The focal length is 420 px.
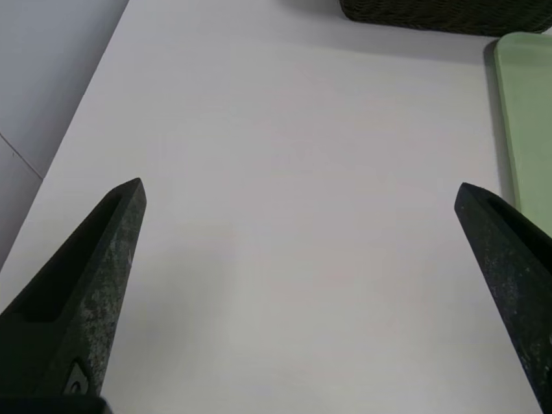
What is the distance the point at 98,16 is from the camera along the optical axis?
18.69 inches

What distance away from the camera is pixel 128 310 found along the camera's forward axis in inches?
12.69

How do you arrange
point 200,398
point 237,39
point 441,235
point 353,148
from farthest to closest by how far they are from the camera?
point 237,39 → point 353,148 → point 441,235 → point 200,398

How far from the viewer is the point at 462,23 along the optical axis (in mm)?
462

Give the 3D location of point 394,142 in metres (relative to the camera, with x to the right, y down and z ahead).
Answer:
(0.114, -0.062, 0.403)

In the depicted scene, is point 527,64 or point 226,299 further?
point 527,64

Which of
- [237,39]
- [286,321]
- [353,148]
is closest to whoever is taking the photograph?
[286,321]

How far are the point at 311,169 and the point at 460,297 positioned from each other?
16.6cm

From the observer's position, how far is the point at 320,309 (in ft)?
1.069

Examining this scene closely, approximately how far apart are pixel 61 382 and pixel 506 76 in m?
0.498

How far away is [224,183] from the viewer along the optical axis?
379mm

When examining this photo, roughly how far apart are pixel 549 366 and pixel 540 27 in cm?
49.8

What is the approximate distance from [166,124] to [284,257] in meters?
0.180

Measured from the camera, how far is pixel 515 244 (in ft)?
0.311

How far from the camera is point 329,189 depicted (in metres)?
0.377

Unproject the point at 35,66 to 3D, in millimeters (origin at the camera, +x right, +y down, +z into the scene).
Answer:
(-226, -132, 387)

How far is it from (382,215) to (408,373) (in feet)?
0.423

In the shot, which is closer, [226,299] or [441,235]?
[226,299]

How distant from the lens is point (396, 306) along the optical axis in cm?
32.8

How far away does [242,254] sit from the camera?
13.65 inches

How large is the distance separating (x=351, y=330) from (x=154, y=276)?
0.161 meters

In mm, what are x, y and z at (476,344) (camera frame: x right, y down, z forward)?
(151, 104, 315)

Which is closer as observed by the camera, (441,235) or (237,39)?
(441,235)
